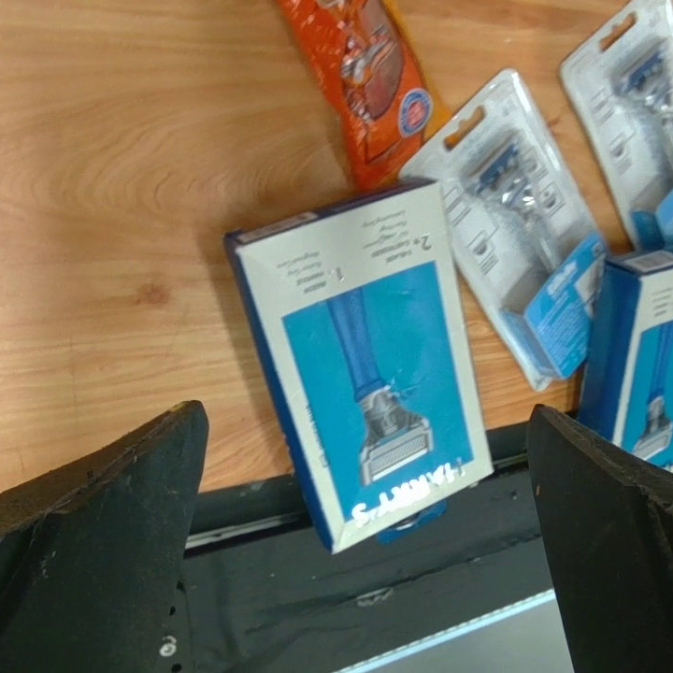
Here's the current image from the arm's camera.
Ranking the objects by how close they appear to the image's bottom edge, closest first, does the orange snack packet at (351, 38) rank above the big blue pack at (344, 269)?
no
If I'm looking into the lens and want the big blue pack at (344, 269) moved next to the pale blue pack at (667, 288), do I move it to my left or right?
left
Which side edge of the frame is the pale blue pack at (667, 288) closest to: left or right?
right
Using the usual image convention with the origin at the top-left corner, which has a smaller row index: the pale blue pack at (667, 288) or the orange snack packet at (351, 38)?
the orange snack packet
